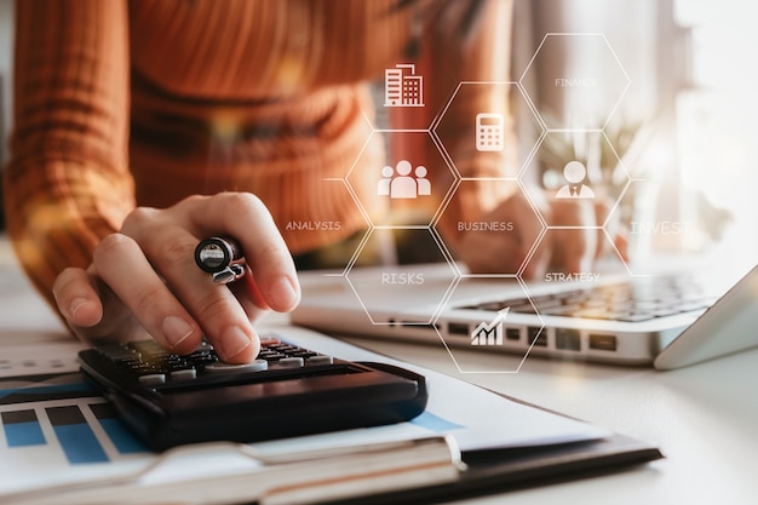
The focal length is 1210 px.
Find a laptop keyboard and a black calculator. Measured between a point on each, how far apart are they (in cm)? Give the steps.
Laptop keyboard: pixel (615, 300), depth ≈ 77.4 cm
Black calculator: pixel (248, 391), depth ≈ 56.0 cm
Offset in the image plane ≈ 21.4 cm
Depth offset = 77.4 − 56.0 = 21.4 cm
Distance = √(offset in the image plane² + depth offset²) = √(21.4² + 21.4²) = 30.3 cm
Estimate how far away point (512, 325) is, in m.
0.733
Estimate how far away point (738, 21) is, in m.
0.749
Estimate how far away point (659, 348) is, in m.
0.713
